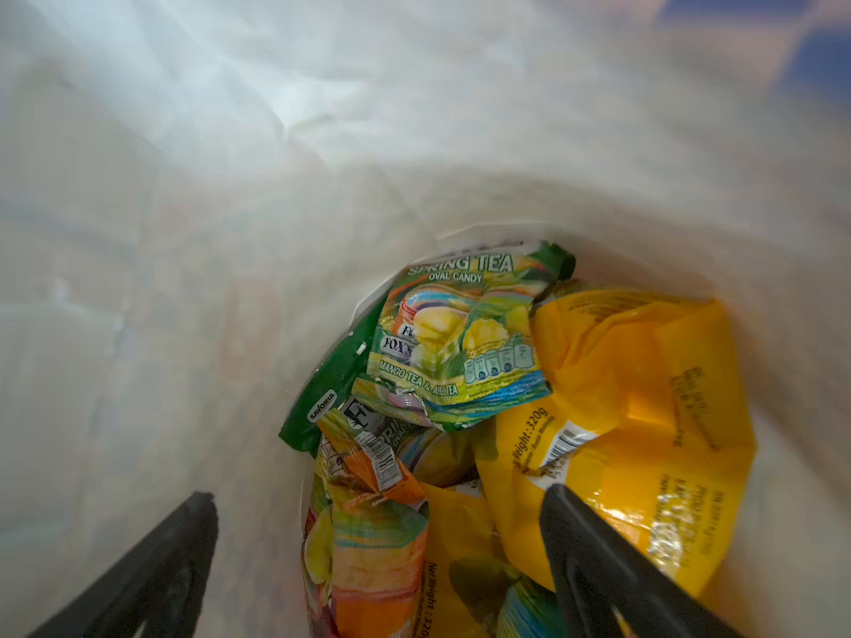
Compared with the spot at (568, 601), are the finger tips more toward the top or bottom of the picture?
top
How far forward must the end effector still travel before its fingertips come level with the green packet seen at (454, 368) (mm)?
110
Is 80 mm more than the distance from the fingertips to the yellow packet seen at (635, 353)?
nope
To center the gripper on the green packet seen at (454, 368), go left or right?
right
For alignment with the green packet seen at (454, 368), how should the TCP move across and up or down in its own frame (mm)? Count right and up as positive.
[42, -36]
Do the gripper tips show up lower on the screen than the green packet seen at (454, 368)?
yep
